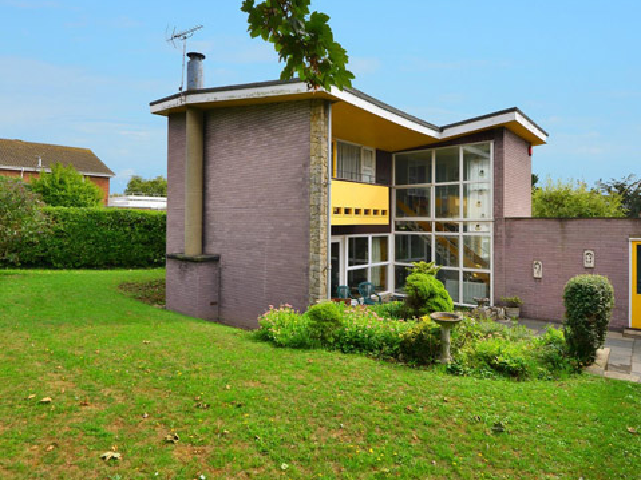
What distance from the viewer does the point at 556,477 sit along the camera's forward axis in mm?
3990

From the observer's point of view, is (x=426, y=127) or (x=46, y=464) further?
(x=426, y=127)

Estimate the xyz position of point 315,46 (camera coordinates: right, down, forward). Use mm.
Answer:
(-42, -1673, 3472)

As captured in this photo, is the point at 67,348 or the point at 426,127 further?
the point at 426,127

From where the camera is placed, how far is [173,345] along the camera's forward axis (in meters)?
7.82

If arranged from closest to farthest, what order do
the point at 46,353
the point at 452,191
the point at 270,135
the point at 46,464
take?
the point at 46,464 → the point at 46,353 → the point at 270,135 → the point at 452,191

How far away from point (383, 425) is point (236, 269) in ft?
27.6

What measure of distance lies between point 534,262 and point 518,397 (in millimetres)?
8058

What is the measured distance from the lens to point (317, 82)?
12.3ft

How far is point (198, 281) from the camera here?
1241cm

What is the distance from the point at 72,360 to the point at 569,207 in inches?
992

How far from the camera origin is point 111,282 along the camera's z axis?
51.7 feet

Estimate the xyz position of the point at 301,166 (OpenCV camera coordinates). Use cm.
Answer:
(-49, -197, 1080)

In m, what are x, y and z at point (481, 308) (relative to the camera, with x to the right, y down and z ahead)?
(5.25, 2.23, 12.87)

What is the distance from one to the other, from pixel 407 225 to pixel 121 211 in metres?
14.6

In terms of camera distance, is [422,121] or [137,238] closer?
[422,121]

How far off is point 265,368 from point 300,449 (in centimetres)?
243

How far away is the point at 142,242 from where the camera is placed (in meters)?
21.3

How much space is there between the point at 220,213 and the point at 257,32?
385 inches

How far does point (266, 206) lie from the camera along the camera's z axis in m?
11.6

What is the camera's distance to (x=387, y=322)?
28.7 ft

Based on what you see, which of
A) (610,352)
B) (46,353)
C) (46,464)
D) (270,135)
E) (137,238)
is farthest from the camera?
(137,238)

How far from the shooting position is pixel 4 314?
9.53 m
